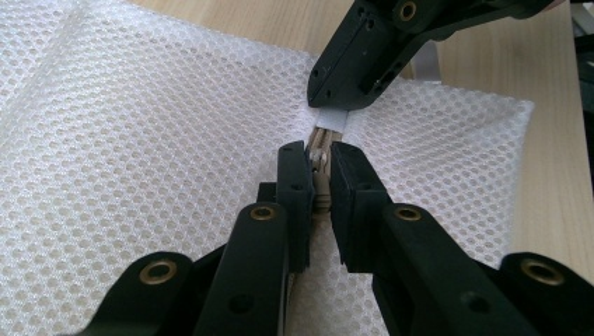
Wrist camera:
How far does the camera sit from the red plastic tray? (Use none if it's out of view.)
none
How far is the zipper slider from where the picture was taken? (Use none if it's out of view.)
The zipper slider sits about 0.11 meters away.
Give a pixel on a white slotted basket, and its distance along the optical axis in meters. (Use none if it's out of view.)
none
